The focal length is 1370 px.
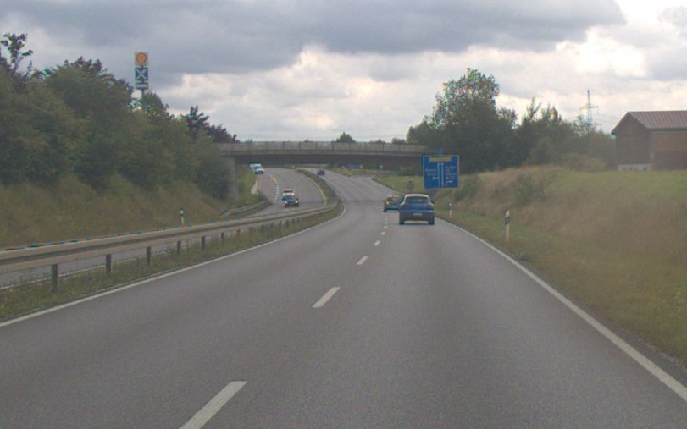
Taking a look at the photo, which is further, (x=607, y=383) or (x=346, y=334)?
(x=346, y=334)

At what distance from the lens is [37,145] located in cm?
7660

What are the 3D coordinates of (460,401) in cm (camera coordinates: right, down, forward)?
(88, 134, 1025)

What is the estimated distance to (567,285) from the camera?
938 inches

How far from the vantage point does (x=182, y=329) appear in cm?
1620

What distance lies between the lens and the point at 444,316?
1757 cm

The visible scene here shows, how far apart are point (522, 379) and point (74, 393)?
143 inches

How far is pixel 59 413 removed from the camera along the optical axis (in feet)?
33.0

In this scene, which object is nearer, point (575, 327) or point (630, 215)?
point (575, 327)

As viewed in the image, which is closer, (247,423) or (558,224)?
(247,423)

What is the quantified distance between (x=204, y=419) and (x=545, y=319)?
27.0ft

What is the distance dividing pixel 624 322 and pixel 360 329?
11.0 feet

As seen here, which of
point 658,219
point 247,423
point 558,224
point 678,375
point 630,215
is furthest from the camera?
point 558,224

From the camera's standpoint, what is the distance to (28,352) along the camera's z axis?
556 inches

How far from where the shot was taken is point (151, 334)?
1556 cm

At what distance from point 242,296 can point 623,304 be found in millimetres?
6131

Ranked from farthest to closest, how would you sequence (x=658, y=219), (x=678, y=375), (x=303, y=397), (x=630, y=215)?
(x=630, y=215) → (x=658, y=219) → (x=678, y=375) → (x=303, y=397)

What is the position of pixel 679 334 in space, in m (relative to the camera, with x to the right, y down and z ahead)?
(3.63, 1.24, 14.57)

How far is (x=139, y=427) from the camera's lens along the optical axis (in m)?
9.23

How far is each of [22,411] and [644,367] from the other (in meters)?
5.39

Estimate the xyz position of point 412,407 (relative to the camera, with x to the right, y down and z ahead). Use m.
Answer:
(0.50, 1.34, 9.93)

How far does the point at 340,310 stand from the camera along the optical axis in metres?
18.5

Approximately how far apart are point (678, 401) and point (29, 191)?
2898 inches
